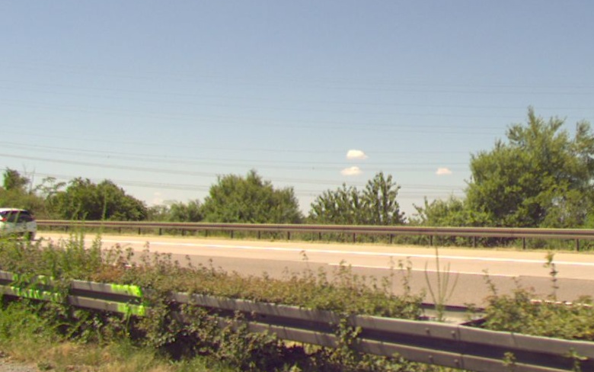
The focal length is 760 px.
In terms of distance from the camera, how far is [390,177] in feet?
110

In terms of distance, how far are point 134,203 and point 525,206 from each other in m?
33.0

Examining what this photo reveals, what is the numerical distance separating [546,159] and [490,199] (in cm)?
275

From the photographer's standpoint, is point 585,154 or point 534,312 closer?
point 534,312

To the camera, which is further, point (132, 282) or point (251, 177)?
point (251, 177)

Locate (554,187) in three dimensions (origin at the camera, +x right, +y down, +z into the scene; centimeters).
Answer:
(1018, 6, 2914)

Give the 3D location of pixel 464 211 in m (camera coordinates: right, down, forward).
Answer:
(7.06, 1.03, 31.30)

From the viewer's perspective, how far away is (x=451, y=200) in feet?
104

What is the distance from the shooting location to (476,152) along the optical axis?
3282 cm

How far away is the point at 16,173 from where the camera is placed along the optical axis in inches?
2570

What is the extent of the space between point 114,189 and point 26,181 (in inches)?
402

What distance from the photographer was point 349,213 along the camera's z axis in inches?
1393

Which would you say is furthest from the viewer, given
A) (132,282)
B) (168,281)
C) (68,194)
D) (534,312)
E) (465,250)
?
(68,194)

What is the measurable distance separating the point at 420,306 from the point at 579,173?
1952 centimetres

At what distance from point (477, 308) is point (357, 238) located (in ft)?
74.8

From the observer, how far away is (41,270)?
30.9 feet

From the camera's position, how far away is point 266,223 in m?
38.7

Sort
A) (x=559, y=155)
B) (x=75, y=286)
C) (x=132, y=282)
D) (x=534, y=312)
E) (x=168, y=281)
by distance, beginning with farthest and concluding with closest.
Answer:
(x=559, y=155)
(x=534, y=312)
(x=75, y=286)
(x=132, y=282)
(x=168, y=281)

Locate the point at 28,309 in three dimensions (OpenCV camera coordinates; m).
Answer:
(-4.08, 1.84, 12.18)

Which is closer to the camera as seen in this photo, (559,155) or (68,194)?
(559,155)

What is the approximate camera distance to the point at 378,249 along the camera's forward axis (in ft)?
89.1

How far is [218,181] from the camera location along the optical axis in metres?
44.3

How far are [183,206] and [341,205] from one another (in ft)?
43.5
